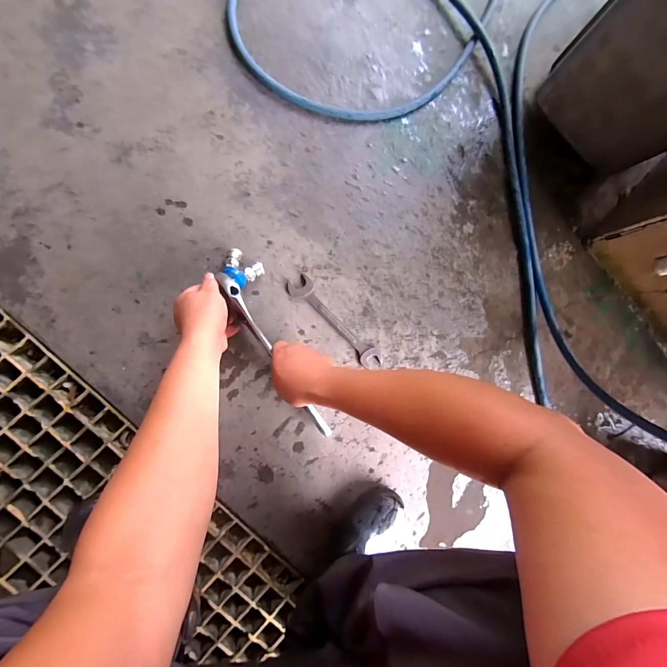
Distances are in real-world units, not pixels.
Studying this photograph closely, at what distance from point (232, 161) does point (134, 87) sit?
0.606 ft

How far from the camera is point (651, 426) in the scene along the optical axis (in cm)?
41.5

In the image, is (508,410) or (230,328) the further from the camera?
(230,328)

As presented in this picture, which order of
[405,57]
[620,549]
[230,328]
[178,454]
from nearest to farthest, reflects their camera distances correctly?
[620,549], [178,454], [230,328], [405,57]

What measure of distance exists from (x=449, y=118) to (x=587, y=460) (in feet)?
1.97

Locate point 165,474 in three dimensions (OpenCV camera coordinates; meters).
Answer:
(-0.150, 0.126, 0.295)

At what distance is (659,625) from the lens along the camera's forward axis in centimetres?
13.7

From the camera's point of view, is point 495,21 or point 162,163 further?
point 495,21

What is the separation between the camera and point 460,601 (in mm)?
237

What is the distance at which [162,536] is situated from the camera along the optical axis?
0.882 ft

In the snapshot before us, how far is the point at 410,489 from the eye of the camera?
583 mm

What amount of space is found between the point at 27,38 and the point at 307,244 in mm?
515

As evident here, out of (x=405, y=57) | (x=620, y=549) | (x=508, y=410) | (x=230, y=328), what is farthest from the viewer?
(x=405, y=57)

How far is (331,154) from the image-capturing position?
556mm

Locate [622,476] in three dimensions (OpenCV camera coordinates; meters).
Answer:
(0.181, 0.089, 0.206)

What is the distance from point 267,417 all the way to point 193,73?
56.7cm

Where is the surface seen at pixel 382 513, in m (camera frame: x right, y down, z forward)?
(0.079, 0.289, 0.530)

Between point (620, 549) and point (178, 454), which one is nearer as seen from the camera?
point (620, 549)

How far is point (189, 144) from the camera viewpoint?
0.53m

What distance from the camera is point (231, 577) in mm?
540

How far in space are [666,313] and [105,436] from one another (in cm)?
99.5

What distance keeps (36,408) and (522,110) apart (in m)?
0.95

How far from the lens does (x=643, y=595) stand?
150mm
